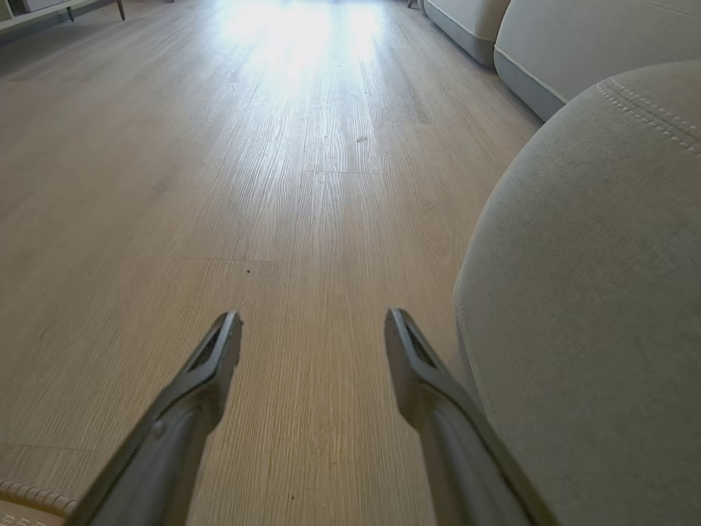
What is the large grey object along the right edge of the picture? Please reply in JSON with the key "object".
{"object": "upholstered seating"}
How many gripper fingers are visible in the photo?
Two gripper fingers.
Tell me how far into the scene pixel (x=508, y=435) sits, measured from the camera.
26.9 centimetres.
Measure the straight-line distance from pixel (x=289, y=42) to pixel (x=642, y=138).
179.8 centimetres.
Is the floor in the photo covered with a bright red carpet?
No, the floor has a light brown wood-look surface rather than a bright red carpet.
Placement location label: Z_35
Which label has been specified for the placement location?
The specified placement location label is Z_35.
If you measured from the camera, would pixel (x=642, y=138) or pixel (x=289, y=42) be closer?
Pixel (x=642, y=138).
